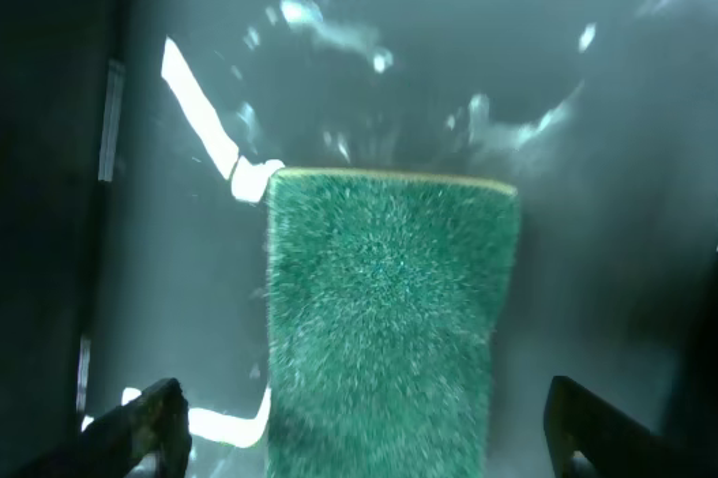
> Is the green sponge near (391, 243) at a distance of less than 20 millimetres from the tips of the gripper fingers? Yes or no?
no
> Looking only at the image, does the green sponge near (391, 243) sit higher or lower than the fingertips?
higher
